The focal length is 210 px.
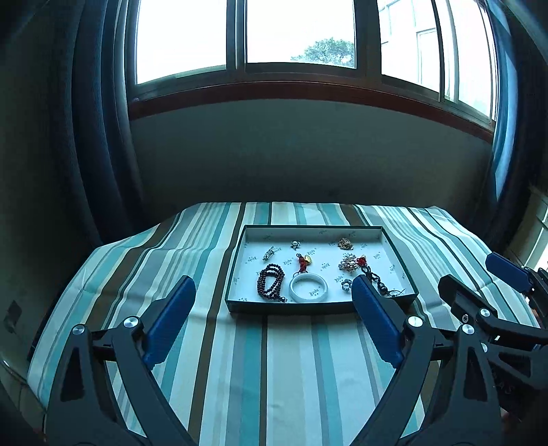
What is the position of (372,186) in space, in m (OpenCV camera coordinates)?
(0.460, -0.169, 0.905)

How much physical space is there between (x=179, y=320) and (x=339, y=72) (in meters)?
1.041

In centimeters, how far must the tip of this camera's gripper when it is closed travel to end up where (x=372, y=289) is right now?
6.2

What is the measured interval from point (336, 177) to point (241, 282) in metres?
0.677

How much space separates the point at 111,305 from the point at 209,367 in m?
0.247

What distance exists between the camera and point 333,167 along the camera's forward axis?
2.819ft

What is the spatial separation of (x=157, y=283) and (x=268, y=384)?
0.957ft

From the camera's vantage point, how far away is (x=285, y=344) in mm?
280

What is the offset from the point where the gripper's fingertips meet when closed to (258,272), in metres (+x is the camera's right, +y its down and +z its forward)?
(-0.032, 0.063, 0.278)

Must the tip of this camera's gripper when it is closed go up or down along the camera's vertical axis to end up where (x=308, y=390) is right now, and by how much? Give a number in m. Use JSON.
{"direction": "down", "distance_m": 0.190}

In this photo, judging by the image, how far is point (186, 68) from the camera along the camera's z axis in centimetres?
70.7

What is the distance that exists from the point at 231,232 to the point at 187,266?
0.543ft

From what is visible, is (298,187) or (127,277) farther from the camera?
(298,187)

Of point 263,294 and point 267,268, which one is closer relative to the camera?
point 263,294

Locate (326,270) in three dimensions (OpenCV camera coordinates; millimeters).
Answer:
(107, 96, 410)

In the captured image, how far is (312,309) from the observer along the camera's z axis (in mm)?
310

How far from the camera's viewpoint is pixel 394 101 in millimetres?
680

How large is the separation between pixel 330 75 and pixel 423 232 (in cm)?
70.4

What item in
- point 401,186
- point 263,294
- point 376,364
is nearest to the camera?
point 376,364

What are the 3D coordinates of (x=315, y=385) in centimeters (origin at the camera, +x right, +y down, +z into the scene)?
(5.6, 22.1, 22.0)

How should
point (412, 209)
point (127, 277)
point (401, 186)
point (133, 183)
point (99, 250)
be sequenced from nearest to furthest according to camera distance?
point (127, 277)
point (99, 250)
point (412, 209)
point (133, 183)
point (401, 186)

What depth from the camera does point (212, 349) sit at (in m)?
0.268

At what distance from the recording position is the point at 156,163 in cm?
82.7

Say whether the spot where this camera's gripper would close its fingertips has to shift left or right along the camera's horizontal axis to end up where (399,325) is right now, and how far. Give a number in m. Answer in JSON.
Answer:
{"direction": "right", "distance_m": 0.052}

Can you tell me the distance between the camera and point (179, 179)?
877mm

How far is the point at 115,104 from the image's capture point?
57.0 centimetres
